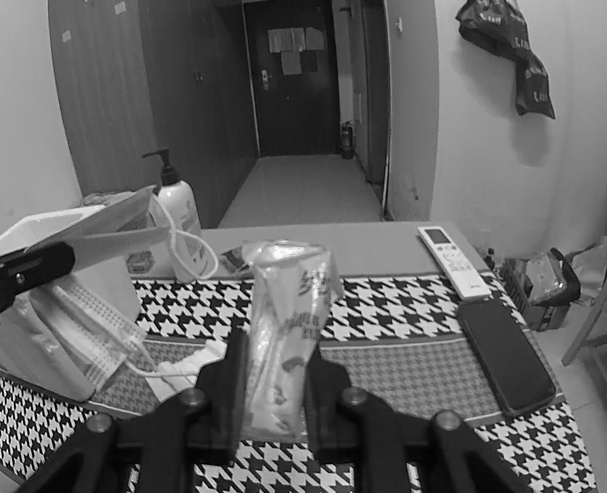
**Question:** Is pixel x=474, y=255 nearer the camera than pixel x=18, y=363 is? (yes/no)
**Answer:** No

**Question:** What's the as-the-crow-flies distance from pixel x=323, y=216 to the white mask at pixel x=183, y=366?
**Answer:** 2073 millimetres

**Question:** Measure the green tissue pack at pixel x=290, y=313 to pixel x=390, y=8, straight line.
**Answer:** 2035 millimetres

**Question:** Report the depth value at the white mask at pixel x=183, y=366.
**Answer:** 300 millimetres

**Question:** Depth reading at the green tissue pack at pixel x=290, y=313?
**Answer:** 107 millimetres

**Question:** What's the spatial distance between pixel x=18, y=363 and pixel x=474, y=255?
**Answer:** 671 millimetres

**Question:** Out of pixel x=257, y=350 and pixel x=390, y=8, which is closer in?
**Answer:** Pixel x=257, y=350

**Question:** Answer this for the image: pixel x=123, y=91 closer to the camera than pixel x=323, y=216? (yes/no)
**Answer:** Yes

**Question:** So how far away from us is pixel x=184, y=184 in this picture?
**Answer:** 404 millimetres

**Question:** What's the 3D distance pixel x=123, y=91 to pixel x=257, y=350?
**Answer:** 1567 millimetres

